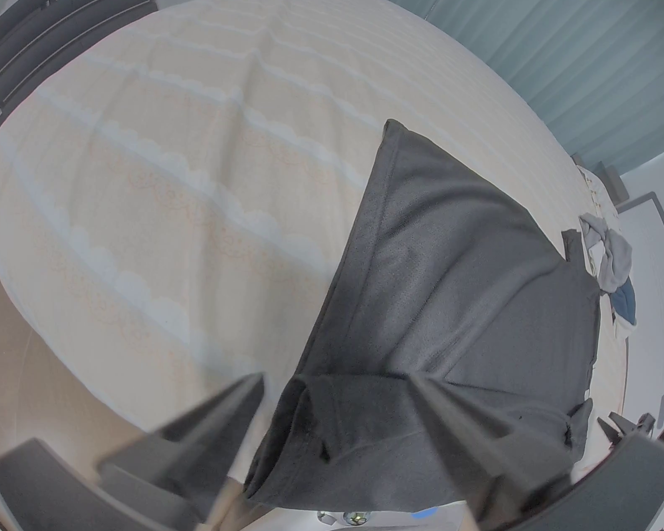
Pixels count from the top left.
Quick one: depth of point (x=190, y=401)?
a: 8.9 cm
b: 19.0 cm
a
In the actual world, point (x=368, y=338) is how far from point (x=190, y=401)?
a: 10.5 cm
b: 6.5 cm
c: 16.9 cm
a
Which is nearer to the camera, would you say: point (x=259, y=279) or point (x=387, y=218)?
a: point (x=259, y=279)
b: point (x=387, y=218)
a
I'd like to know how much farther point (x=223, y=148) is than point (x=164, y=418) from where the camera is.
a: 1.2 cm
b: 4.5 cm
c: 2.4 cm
b
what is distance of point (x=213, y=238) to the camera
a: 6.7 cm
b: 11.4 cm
b
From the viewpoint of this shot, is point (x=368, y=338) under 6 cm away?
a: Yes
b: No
b
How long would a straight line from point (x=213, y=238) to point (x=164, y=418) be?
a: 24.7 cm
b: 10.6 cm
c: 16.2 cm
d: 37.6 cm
b
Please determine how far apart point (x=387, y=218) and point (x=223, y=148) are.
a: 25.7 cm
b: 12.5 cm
b
